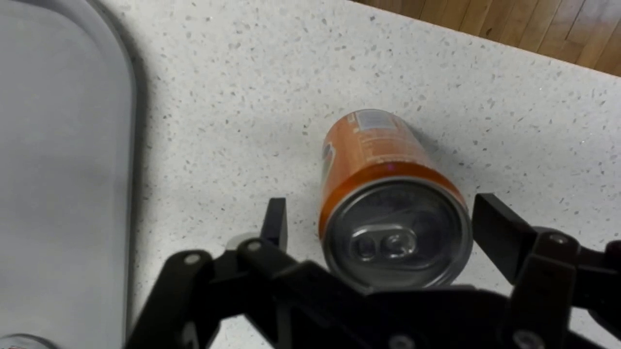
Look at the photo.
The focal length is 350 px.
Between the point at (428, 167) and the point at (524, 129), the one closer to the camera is the point at (428, 167).
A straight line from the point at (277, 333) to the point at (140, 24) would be 184 millimeters long.
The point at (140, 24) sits 200 millimeters from the camera.
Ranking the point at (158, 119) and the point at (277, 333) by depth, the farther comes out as the point at (158, 119).
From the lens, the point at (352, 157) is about 147 millimeters away.
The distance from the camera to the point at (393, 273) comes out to 136 millimeters.
